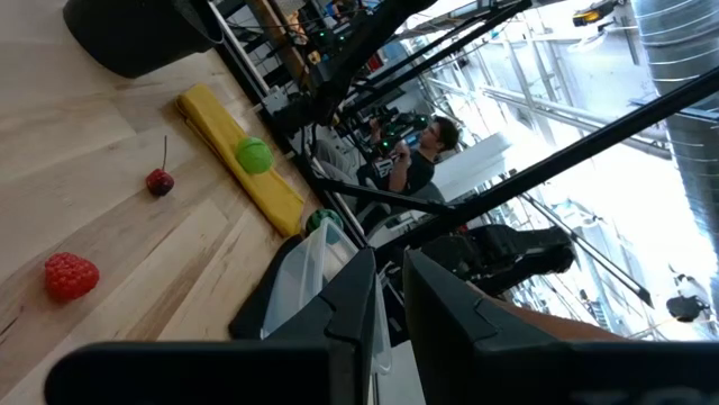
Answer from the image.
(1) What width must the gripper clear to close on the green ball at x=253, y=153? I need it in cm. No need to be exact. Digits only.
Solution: 5
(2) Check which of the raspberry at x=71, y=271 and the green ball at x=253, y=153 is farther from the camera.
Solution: green ball
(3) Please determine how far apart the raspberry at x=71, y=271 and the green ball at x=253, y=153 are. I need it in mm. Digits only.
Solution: 311
